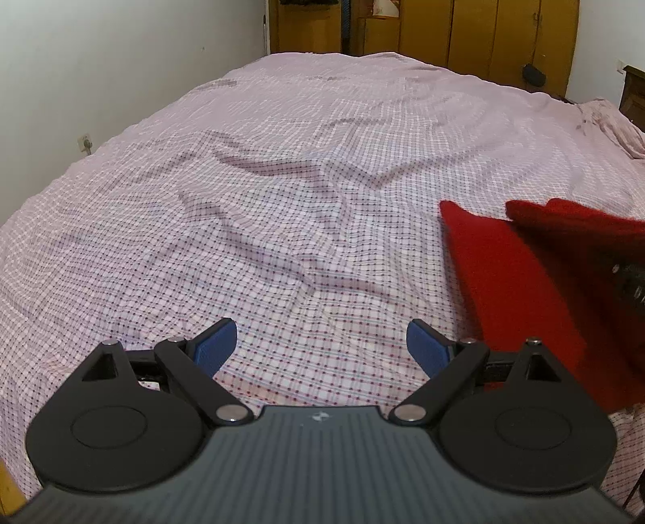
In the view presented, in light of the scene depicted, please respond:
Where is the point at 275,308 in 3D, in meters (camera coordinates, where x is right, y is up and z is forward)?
(-0.038, -0.043, 0.235)

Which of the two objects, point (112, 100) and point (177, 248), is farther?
point (112, 100)

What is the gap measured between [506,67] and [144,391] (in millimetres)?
2932

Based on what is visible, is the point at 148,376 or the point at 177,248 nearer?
the point at 148,376

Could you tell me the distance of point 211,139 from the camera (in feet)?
1.38

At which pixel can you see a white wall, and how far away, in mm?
(121, 60), 1189 mm

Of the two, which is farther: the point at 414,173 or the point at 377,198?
the point at 414,173

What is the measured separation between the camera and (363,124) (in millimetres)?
487

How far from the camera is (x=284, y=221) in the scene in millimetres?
311

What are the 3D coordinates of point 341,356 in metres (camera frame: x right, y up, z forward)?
(0.013, -0.072, 0.203)

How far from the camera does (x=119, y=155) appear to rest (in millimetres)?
424

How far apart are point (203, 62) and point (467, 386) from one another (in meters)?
2.63

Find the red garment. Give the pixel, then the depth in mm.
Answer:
(512, 282), 221 mm

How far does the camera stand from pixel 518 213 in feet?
0.88

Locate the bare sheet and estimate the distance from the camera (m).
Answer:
(282, 201), 0.331 m

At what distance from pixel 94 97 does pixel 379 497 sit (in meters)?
1.89

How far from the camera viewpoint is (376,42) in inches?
87.17

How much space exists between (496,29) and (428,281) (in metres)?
2.73

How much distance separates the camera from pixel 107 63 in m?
1.10

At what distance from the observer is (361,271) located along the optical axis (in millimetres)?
257
